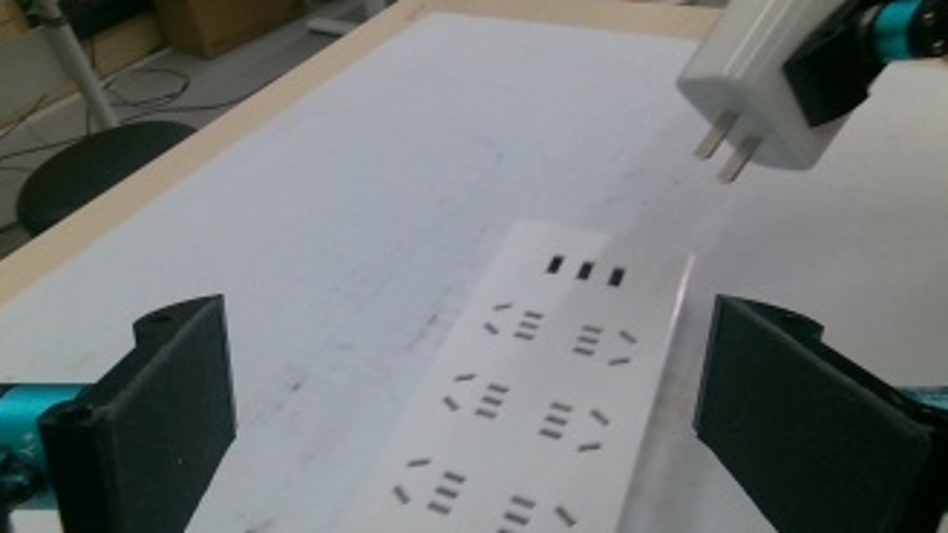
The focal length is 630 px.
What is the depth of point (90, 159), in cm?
100.4
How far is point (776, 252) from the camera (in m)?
0.317
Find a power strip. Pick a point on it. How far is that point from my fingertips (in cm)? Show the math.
Where the fingertips would meet: pixel (462, 367), depth ≈ 11.4 cm
Power strip: pixel (520, 456), depth ≈ 22.2 cm
Forward = object depth - fingertip depth = 22.2 - 11.4 = 10.8 cm
Right of the fingertips ≈ 3.0 cm
Down from the fingertips ≈ 3.9 cm
Straight-line distance = √(forward² + right² + down²) = √(10.8² + 3.0² + 3.9²) = 11.9 cm
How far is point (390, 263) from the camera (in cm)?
35.4
